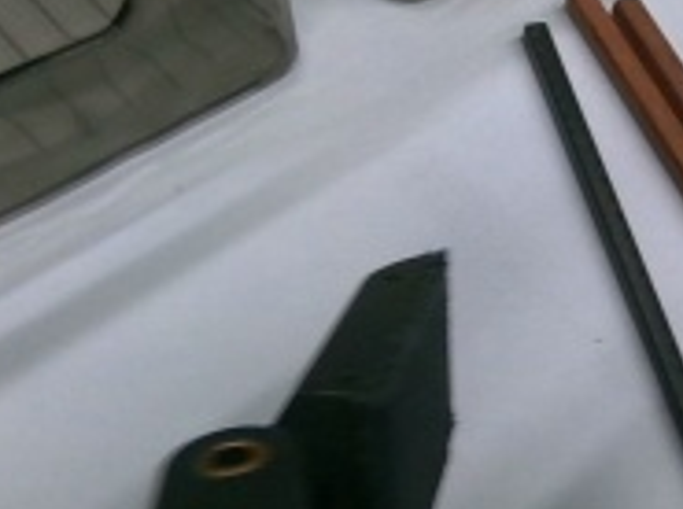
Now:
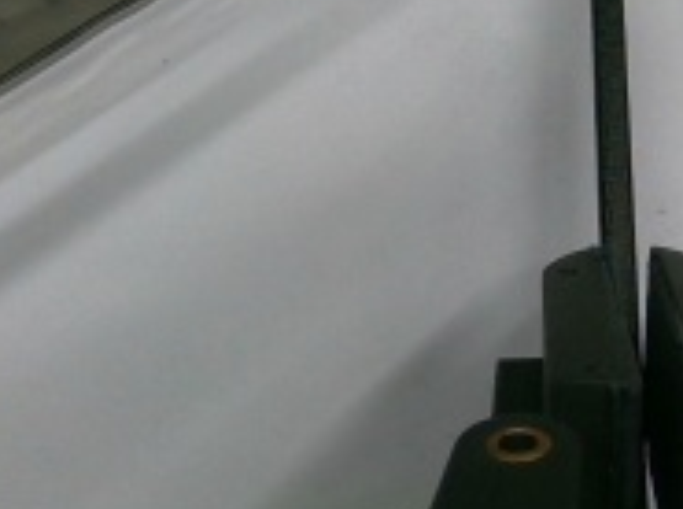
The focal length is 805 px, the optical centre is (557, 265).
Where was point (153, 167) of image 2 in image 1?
[158, 279]
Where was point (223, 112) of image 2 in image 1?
[224, 234]
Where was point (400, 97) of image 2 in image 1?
[378, 230]
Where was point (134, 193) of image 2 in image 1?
[139, 301]
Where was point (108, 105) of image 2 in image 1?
[125, 223]
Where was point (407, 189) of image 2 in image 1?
hidden
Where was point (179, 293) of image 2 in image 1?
[169, 390]
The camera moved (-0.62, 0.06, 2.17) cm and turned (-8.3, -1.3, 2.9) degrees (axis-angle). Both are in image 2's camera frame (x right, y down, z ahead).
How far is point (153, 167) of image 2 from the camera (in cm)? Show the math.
Match in image 1: (158, 279)
Lens distortion: small
Without the rotation = (158, 279) rotated by (8.3, 1.3, -2.9) degrees = (176, 182)
Shift in x = 176 - 153 = 23 px
Pixels from centre = 176 - 557 = -381 px
Depth = (focal length × move right - pixels from centre × move ahead) / shift = (805 × (-0.62) - (-381) × 2.17) / 23 = (-499.1 - (-826.77)) / 23 = 327.67 / 23 = 14.2 cm
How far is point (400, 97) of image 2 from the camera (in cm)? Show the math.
Match in image 1: (378, 230)
Lens distortion: small
Without the rotation = (378, 230) rotated by (8.3, 1.3, -2.9) degrees = (390, 121)
Shift in y = 121 - 97 = 24 px
Pixels from centre = 121 - 265 = -144 px
Depth = (focal length × move down - pixels from centre × move ahead) / shift = (805 × 0.06 - (-144) × 2.17) / 24 = (48.3 - (-312.48)) / 24 = 360.78 / 24 = 15.0 cm
